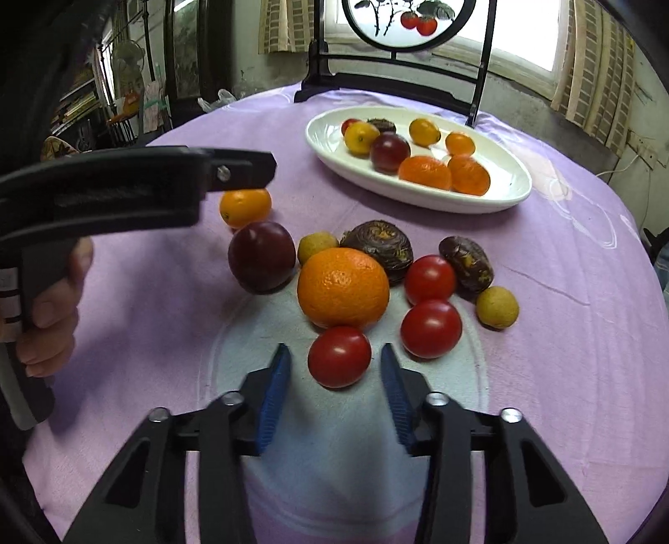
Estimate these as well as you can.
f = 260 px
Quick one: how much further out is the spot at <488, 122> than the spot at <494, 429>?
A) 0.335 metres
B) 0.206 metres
A
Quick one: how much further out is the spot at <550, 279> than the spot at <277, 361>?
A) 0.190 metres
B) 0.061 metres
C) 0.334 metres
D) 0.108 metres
B
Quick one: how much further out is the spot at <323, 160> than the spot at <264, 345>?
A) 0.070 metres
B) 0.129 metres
A
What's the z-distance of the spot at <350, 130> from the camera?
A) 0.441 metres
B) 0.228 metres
B
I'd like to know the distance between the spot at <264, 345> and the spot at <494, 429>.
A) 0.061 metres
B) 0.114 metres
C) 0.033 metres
B
